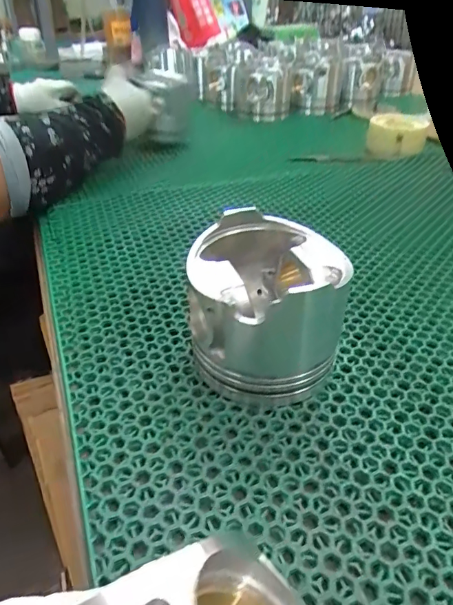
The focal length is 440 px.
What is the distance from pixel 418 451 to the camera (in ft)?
0.93

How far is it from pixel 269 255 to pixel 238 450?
15.5 cm

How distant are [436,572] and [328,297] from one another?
0.16 metres

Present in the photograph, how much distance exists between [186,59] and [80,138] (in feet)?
2.12

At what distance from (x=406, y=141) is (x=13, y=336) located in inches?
28.45

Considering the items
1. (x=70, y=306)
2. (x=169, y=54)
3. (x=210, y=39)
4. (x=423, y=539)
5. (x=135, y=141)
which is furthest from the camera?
(x=210, y=39)

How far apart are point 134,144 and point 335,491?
0.55m

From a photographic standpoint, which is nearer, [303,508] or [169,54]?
[303,508]

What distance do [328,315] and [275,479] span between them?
107 millimetres

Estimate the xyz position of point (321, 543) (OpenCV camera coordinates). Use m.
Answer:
(0.052, 0.131, 0.241)

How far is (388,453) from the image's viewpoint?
28.3cm

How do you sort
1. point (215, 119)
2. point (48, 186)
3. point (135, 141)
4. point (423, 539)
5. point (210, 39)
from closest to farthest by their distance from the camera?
1. point (423, 539)
2. point (48, 186)
3. point (135, 141)
4. point (215, 119)
5. point (210, 39)

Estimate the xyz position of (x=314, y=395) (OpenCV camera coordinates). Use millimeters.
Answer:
(64, 68, 321)

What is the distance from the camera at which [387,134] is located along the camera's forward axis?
714 millimetres

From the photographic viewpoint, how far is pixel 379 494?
0.26m

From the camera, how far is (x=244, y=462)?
0.924ft

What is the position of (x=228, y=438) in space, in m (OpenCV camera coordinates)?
(0.001, 0.091, 0.295)

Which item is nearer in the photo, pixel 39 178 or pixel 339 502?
pixel 339 502

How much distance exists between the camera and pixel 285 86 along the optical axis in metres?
0.89

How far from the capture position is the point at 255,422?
1.001ft

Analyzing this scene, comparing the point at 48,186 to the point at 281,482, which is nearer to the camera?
the point at 281,482

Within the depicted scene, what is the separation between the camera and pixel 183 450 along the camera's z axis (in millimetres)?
287

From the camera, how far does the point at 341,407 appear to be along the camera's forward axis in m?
0.31
